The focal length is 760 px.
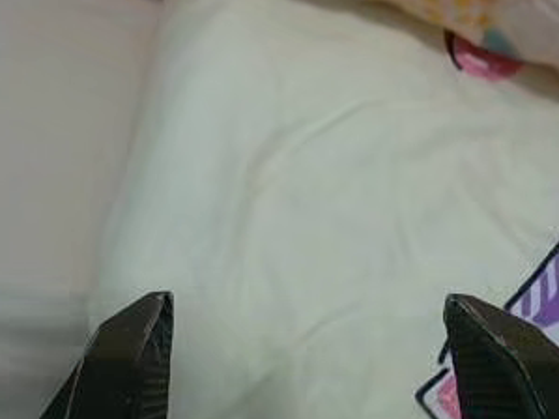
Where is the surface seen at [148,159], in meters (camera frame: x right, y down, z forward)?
(-0.055, -0.021, 0.315)

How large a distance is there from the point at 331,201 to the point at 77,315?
0.390 feet

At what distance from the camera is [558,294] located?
31.4 centimetres

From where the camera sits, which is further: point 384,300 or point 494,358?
point 384,300

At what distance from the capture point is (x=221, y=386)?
0.291m

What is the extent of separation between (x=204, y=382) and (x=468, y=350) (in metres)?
0.198

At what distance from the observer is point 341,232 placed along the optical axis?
0.308 meters

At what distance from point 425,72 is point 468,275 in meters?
0.092

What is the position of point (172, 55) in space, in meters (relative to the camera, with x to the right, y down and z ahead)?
(-0.047, -0.068, 0.331)

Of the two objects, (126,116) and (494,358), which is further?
(126,116)

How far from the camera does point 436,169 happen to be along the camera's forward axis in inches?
12.70

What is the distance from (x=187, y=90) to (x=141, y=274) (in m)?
0.081

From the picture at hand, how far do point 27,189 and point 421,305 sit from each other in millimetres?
177

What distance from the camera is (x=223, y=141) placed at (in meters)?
0.310

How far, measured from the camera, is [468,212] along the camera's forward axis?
32.0cm

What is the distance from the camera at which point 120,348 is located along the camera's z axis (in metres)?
0.092

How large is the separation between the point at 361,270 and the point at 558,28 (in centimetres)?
12.5

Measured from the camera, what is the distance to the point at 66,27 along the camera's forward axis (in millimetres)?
355

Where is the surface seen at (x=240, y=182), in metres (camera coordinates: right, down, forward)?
(-0.016, -0.011, 0.306)

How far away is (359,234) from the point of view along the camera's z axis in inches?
12.16

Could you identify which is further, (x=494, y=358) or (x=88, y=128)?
(x=88, y=128)
